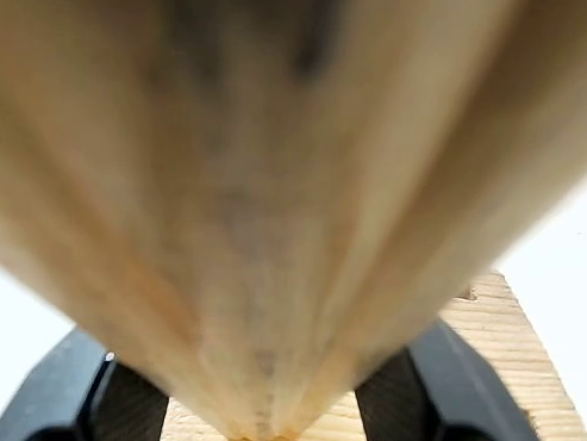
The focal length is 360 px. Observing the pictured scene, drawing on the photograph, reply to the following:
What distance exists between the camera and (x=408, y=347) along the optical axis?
6.6cm

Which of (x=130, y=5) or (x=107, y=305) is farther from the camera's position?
(x=107, y=305)

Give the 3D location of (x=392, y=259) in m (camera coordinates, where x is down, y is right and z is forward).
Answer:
(0.005, 0.014, 0.051)

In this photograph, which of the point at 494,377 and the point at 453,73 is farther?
the point at 494,377

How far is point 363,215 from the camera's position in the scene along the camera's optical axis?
45mm

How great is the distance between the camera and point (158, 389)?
0.076 metres

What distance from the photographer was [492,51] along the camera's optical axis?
0.037 metres

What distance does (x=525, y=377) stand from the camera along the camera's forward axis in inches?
6.15

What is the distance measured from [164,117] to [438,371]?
5.8cm

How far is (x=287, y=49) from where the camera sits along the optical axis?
0.113ft

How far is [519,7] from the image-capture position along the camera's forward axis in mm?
35

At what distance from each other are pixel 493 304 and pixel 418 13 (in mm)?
182

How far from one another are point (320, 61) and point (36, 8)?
0.026 m

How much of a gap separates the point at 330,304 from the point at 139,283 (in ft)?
0.092

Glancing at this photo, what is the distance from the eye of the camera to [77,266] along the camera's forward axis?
1.83 inches

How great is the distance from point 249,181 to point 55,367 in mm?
51

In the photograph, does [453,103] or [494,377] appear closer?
[453,103]

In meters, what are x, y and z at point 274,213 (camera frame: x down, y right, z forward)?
(-0.001, -0.002, 0.043)

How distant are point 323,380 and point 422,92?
0.190 feet

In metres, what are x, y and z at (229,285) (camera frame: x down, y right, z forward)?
(0.009, -0.009, 0.051)

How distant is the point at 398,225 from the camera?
47 millimetres
